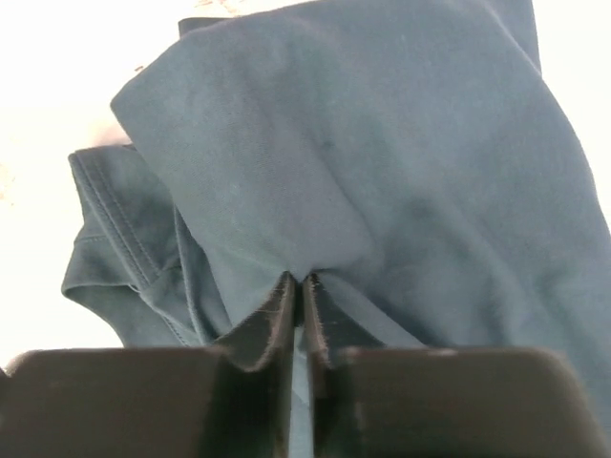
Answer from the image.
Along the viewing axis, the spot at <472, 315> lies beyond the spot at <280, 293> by 4.2 cm.
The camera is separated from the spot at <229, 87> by 13.8 cm.
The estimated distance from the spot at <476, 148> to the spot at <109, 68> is 18.9 cm.
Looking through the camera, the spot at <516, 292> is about 15.9 cm away.
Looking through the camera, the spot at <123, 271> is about 18.7 cm away.
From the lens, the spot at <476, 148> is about 15.5 cm away.
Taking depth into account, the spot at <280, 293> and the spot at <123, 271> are 10.7 cm apart.
